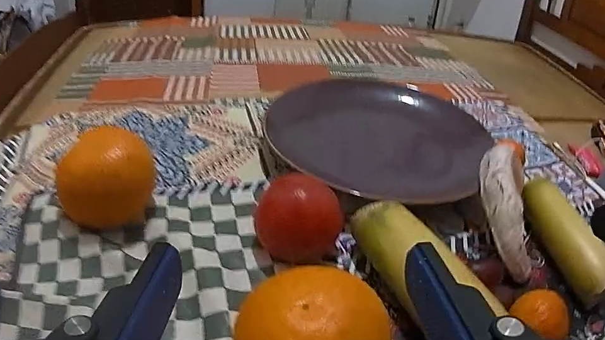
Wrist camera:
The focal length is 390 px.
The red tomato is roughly 0.05m across.
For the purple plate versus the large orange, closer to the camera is the large orange.
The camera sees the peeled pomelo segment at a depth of 0.20m.
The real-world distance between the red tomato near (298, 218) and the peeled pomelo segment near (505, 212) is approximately 0.12m.
